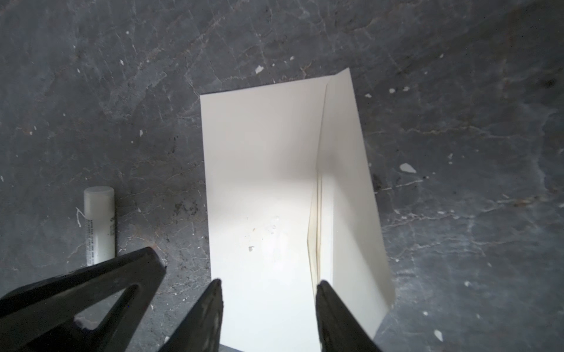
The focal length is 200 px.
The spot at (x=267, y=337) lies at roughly 18 centimeters from the camera.
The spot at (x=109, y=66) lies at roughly 21 centimeters from the camera.
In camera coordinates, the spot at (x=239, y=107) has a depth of 16 centimeters.
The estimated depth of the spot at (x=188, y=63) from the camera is 17 centimeters.
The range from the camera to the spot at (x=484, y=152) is 11 centimeters.
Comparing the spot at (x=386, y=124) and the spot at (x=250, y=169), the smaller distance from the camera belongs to the spot at (x=386, y=124).
